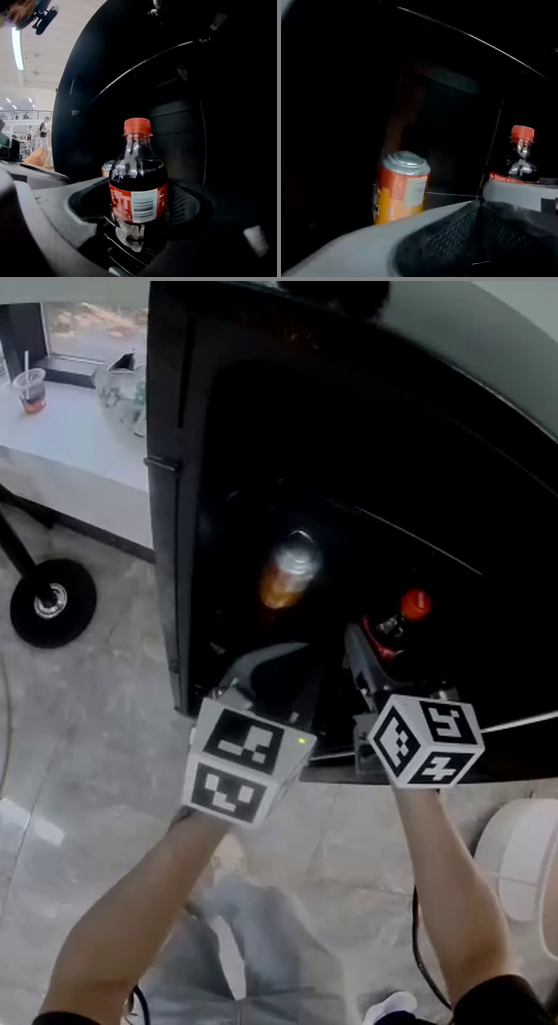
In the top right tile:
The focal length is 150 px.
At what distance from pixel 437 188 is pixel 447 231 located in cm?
33.1

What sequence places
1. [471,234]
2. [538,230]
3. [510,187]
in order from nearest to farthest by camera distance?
[538,230], [471,234], [510,187]

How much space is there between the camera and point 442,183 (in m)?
0.40

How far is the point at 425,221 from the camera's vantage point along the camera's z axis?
86 millimetres

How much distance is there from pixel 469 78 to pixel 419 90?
13.2 centimetres

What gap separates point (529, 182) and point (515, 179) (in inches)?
0.65

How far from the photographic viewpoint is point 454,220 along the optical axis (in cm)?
8.3

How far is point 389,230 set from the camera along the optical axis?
0.257 ft

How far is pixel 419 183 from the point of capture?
0.610 ft

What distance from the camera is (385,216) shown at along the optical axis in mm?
185

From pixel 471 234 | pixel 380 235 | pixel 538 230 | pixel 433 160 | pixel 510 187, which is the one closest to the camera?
pixel 538 230

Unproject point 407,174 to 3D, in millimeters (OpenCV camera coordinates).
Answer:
(-15, 42, 183)

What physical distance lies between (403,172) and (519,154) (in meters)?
0.14

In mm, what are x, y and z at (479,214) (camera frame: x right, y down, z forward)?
(39, 55, 96)

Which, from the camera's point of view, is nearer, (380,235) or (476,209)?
(380,235)

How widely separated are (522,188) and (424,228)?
92 mm

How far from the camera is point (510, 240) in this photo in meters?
0.07

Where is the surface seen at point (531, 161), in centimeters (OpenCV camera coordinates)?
(12.6, 3.0, 14.1)

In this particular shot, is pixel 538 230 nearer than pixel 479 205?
Yes

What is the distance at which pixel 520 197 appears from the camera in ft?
0.36

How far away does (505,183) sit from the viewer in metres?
0.13

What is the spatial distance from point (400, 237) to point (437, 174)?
331 mm

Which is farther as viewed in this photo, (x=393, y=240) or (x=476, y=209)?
(x=476, y=209)
